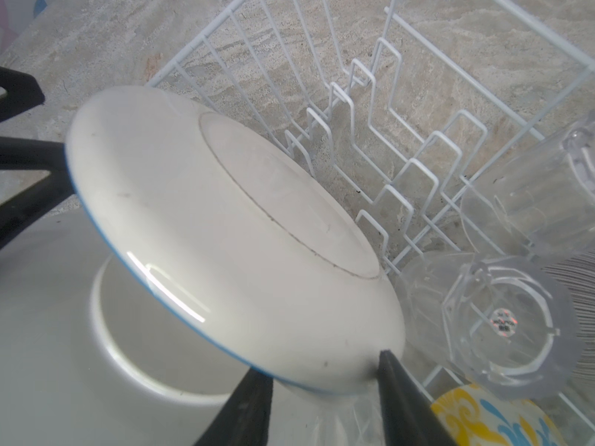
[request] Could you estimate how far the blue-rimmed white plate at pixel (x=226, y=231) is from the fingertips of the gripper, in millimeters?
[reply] 59 mm
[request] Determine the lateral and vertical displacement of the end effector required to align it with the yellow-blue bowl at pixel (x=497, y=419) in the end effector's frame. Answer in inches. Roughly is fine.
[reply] 5 in to the right, 4 in down
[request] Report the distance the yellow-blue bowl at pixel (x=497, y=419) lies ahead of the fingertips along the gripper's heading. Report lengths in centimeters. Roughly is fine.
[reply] 4 cm
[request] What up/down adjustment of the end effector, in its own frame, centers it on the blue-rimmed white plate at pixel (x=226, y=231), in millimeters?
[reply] 50 mm up
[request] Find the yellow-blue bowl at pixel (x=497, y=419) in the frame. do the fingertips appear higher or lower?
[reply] higher
